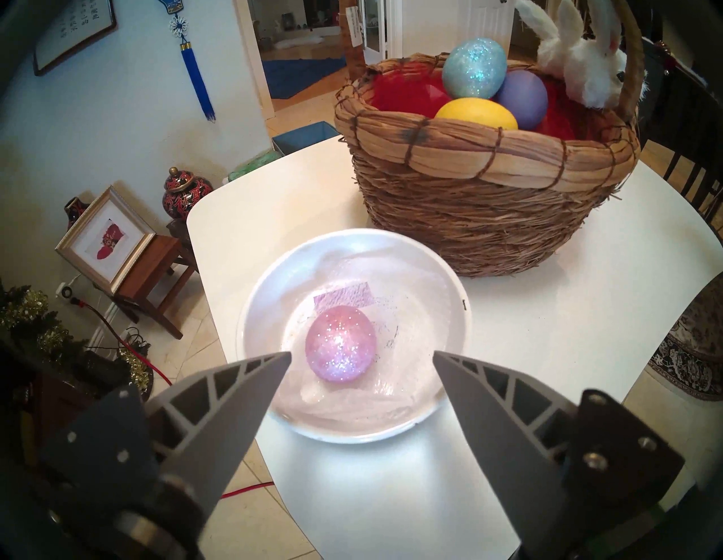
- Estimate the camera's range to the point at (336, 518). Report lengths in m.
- Close to 0.140 m.
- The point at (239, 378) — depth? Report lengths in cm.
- Roughly 8.7 cm.
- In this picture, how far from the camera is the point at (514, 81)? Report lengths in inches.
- About 6.5 in from the camera.
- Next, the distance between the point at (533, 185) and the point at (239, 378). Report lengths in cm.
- I'd say 16.2 cm.
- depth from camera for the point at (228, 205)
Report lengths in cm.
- Somewhere near 32.1 cm.
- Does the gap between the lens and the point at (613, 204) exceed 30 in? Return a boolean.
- False
